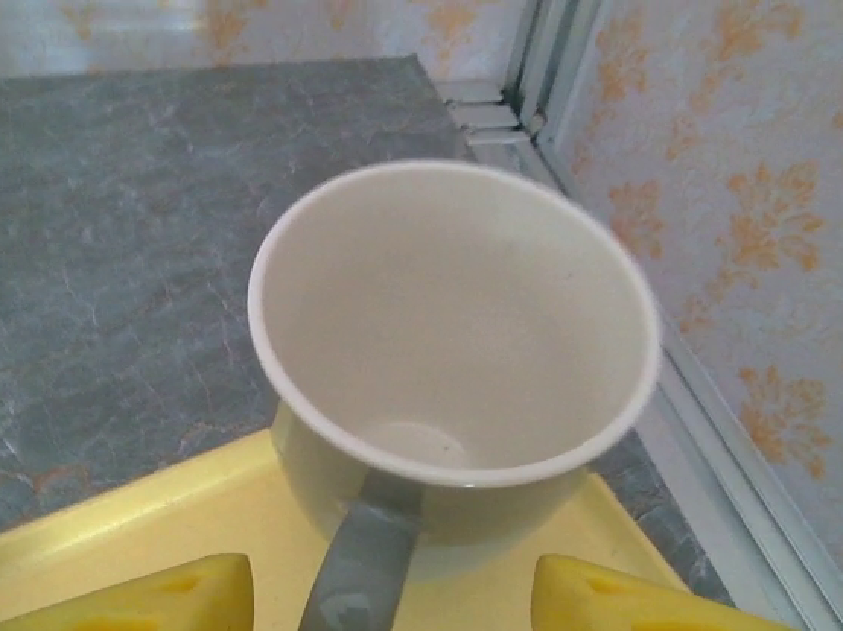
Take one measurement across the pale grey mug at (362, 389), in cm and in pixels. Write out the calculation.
True span ≈ 7.3 cm
Edge pixels: (249, 286), (522, 534)
Span in the image = sqrt((522 - 249)^2 + (534 - 286)^2) = 369 px
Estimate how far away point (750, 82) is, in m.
0.261
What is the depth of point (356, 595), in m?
0.096
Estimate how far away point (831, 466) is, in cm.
24.9
